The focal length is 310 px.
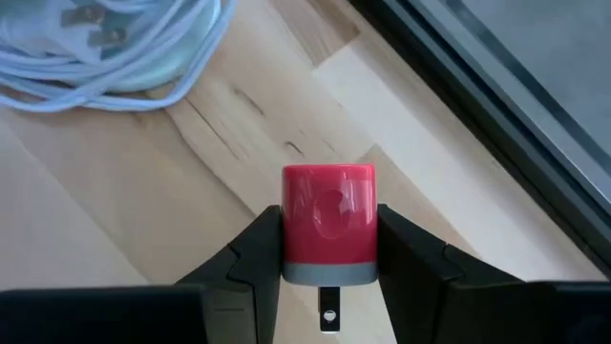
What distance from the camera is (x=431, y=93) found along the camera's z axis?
18.3 centimetres

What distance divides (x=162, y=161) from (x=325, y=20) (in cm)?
11.9

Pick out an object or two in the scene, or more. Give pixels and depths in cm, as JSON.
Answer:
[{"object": "red plug", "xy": [328, 226], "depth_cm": 8.9}]

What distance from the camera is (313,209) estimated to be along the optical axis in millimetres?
90

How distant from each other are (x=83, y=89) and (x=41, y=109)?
1.9cm

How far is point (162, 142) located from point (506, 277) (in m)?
0.143

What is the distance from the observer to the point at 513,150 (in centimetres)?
17.1

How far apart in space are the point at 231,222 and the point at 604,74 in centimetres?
26.1

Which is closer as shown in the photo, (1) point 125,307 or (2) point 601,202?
(1) point 125,307

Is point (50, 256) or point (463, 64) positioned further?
point (463, 64)

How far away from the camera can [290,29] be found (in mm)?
174

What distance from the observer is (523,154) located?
0.167 m

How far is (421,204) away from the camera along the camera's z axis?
0.168m

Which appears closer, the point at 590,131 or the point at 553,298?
the point at 553,298

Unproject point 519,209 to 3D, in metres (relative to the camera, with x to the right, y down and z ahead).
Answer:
(0.126, 0.024, 0.178)

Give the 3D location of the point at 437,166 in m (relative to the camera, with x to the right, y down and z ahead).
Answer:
(0.076, -0.001, 0.174)

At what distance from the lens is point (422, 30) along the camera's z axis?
0.559 feet

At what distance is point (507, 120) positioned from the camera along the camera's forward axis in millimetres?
167
